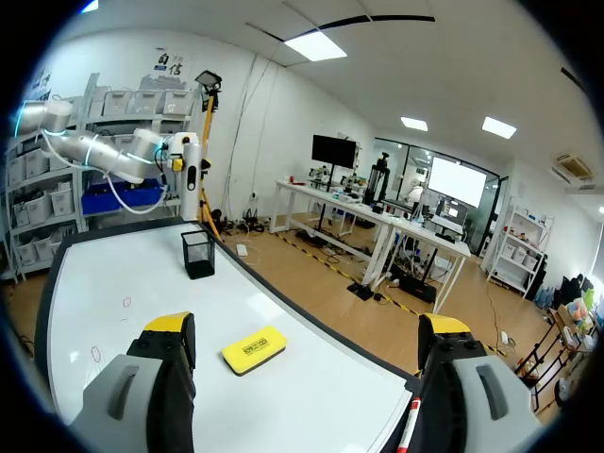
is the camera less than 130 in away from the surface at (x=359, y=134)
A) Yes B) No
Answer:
B
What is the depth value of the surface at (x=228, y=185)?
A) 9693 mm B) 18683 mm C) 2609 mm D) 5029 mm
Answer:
C
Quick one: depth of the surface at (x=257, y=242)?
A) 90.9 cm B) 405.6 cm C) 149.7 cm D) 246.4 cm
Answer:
D
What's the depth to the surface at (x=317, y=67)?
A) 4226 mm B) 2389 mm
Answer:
B
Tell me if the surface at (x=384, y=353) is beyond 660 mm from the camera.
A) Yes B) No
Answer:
A
